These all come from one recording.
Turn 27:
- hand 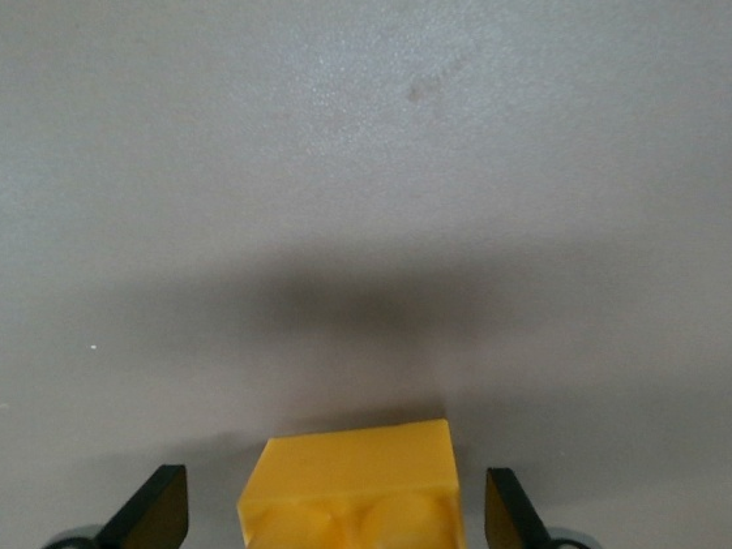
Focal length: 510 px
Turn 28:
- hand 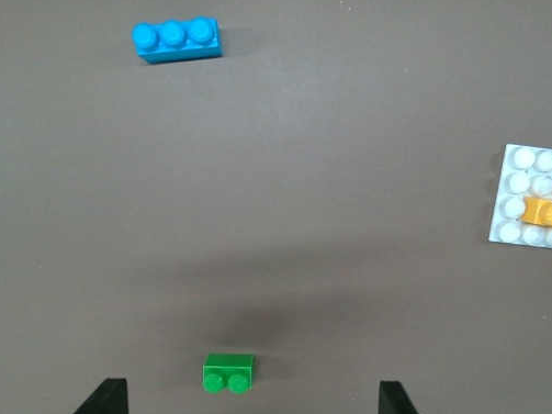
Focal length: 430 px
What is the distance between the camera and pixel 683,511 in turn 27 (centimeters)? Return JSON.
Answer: {"estimate_cm": 17.0}
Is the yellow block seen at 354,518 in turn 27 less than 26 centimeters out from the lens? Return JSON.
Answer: {"estimate": true}
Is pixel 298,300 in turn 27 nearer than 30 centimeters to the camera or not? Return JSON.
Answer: {"estimate": true}
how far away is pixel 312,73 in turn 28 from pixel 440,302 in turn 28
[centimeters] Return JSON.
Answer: {"estimate_cm": 34.6}
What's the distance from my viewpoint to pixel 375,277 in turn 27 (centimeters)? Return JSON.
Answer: {"estimate_cm": 16.2}
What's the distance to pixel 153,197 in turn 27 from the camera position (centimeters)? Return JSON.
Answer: {"estimate_cm": 16.1}
